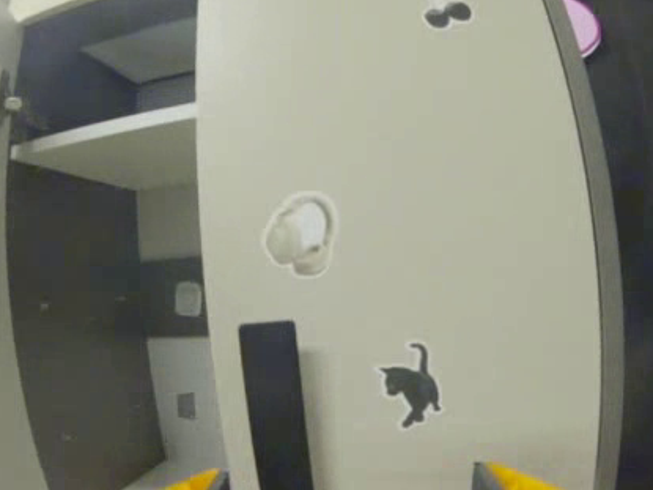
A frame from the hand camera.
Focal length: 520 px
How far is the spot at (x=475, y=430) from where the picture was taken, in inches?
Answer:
It's 11.4 inches away.
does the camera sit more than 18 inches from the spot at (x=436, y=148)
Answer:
no
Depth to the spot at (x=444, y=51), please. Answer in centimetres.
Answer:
30.2 centimetres or so.
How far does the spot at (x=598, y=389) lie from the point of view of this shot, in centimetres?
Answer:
Depth: 29.5 centimetres.
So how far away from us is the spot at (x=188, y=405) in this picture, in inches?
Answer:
Depth: 26.9 inches.
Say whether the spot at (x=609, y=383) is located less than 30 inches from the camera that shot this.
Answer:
yes
